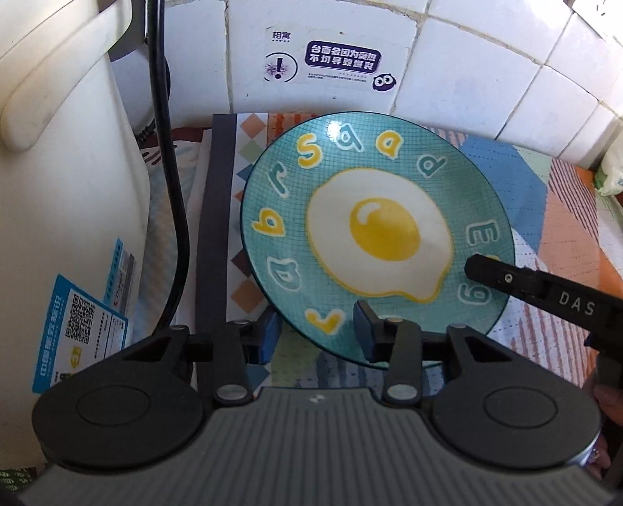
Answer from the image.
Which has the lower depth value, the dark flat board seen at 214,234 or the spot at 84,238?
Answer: The spot at 84,238, it seems.
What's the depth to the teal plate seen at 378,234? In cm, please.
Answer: It's roughly 20.5 centimetres from the lens.
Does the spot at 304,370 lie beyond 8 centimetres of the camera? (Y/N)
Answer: Y
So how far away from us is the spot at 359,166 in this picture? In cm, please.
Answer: Its depth is about 23.1 centimetres.
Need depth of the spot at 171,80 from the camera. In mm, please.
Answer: Somewhere near 200 millimetres.
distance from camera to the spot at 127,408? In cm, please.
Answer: Maybe 4.8 centimetres.
